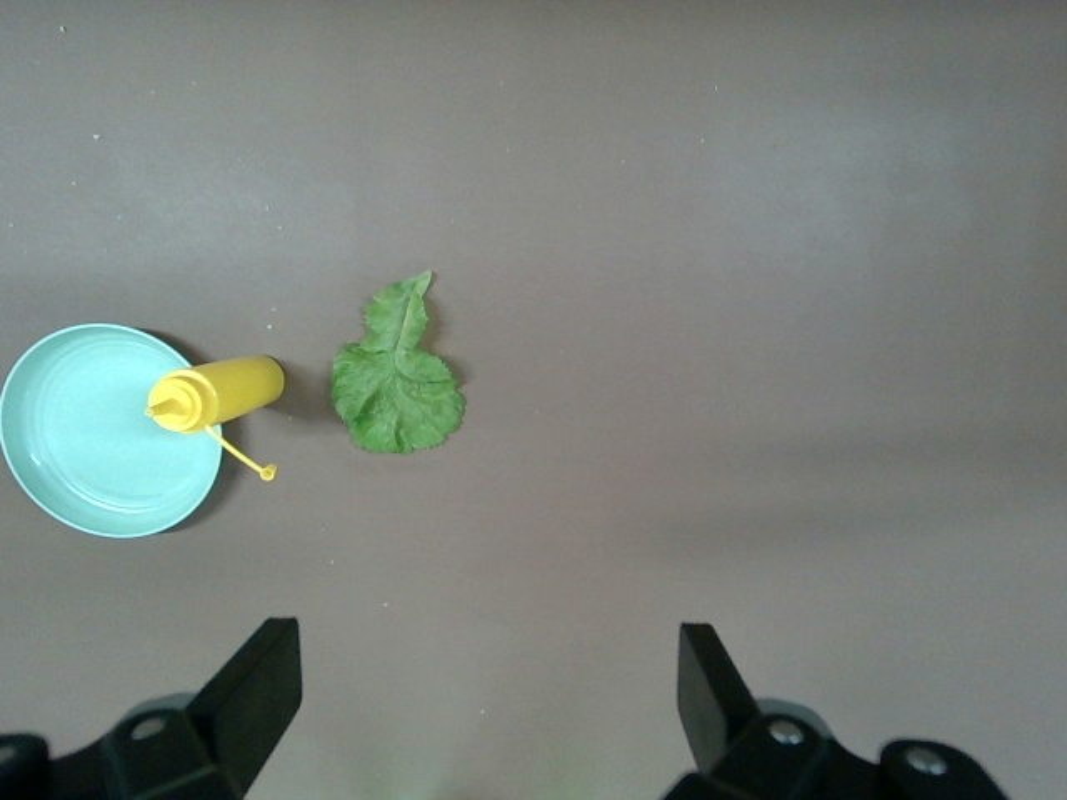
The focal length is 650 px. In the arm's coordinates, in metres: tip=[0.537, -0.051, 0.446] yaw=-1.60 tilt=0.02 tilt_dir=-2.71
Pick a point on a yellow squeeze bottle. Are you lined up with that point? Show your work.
Yellow squeeze bottle: at (194, 399)
Where the gripper would land: (516, 400)
Gap right in the picture: about -0.225 m
Gap up in the picture: about 0.025 m
Picture right, in the arm's axes = (cos(yaw), sin(yaw)) = (cos(-1.60), sin(-1.60)) = (-0.029, -1.000)
Picture up, in the arm's axes = (-sin(yaw), cos(yaw)) = (1.000, -0.029)
Move = gap right * picture right + gap up * picture up = -0.225 * (-0.029, -1.000) + 0.025 * (1.000, -0.029) = (0.032, 0.224) m
Target = tip + move = (0.537, -0.051) + (0.032, 0.224) = (0.569, 0.173) m
Distance to move = sqrt(0.032^2 + 0.224^2) = 0.226 m
Lined up (within 0.02 m)? 0.226 >= 0.02, so no
